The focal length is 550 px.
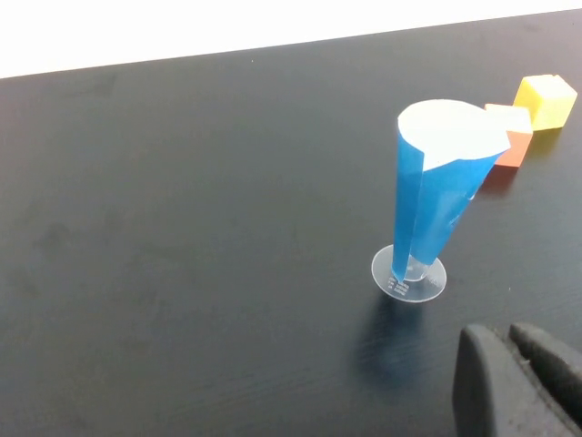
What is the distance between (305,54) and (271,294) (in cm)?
33.9

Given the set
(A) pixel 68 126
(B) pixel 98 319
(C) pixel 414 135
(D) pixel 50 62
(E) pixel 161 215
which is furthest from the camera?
(D) pixel 50 62

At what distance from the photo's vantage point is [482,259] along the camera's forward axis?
39.8cm

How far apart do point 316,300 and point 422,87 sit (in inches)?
11.73

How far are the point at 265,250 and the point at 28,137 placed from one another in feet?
0.825

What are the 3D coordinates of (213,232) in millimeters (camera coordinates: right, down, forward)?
(-59, 7, 410)

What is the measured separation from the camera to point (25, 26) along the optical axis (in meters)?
0.568

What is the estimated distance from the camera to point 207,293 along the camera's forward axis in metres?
0.369

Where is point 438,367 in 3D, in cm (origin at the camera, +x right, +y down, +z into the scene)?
(8.8, 8.6, 33.4)

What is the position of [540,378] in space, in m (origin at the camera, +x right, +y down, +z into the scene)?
(0.040, 0.025, 0.090)

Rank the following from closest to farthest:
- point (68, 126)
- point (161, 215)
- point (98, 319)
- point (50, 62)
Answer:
1. point (98, 319)
2. point (161, 215)
3. point (68, 126)
4. point (50, 62)

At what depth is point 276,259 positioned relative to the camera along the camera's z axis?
39.2 cm

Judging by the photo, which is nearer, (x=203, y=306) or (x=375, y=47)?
(x=203, y=306)

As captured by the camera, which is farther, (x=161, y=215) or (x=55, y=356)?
(x=161, y=215)

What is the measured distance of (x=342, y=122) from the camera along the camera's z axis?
51.7 centimetres

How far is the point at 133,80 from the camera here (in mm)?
563

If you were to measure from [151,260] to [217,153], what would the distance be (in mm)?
130

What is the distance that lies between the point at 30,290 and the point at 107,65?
0.316 metres

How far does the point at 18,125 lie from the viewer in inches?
19.78

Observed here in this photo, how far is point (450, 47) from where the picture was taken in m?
0.629

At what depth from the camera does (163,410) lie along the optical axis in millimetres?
310

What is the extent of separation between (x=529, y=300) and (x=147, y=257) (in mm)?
262

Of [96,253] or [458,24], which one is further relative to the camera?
[458,24]
